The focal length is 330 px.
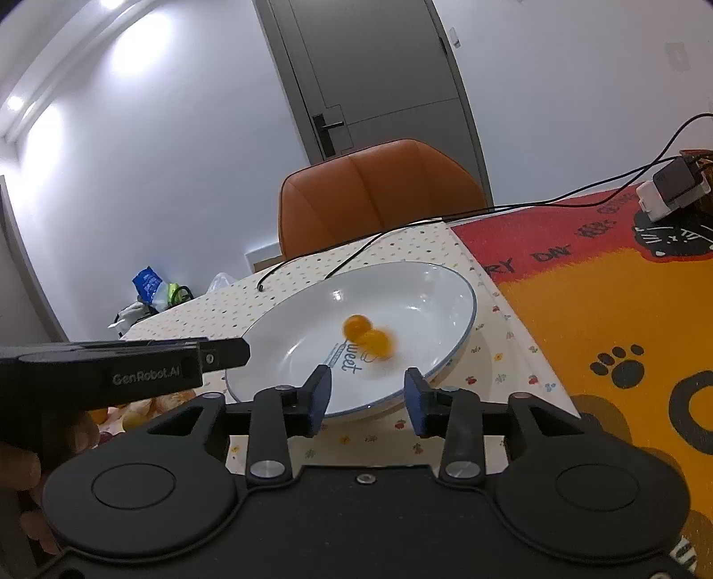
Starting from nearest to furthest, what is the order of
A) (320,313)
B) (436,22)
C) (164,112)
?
(320,313) < (436,22) < (164,112)

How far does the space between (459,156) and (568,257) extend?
4.819ft

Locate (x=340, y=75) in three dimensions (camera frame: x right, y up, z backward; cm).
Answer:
(-13.5, 110.6, -141.9)

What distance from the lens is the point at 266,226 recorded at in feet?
5.737

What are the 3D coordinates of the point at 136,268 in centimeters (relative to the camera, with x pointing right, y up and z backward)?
(-154.0, 17.7, -183.5)

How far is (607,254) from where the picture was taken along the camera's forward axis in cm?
29.6

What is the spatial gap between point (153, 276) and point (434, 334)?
205.4 cm

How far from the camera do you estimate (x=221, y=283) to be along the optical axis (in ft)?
5.564

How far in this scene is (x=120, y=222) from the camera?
5.586 ft

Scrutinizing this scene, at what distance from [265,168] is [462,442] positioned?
179.3 cm

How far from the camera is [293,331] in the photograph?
322 millimetres

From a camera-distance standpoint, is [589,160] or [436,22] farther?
[436,22]

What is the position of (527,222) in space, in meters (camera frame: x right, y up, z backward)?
(0.232, 0.105, -0.435)

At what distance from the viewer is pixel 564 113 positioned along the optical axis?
29.44 inches

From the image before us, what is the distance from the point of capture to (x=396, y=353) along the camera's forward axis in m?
0.259

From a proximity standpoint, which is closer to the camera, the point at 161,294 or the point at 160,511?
the point at 160,511

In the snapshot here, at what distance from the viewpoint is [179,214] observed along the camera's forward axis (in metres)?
1.703

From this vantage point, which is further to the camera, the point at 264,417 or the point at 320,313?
the point at 320,313

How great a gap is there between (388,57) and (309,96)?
45.6 centimetres

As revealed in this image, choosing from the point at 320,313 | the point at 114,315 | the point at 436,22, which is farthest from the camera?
the point at 114,315

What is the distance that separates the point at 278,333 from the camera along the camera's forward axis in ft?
1.028

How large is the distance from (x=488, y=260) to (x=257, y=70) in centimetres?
168.5

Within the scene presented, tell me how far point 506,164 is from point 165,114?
1.850 meters
